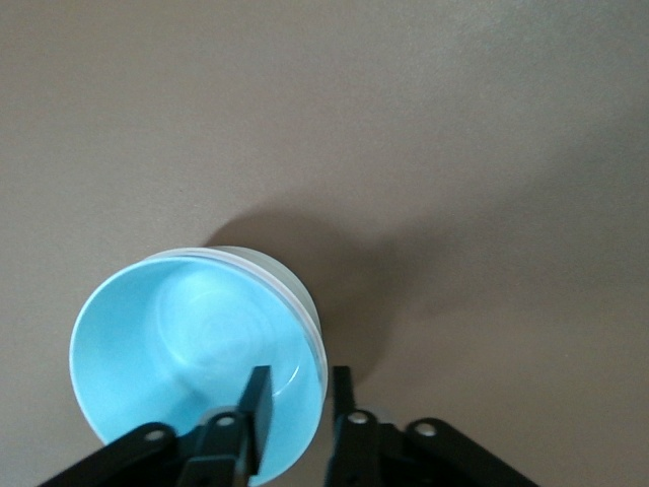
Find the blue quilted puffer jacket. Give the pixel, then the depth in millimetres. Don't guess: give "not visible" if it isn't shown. not visible
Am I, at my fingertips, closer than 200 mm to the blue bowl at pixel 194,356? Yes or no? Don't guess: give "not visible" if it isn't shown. Yes.
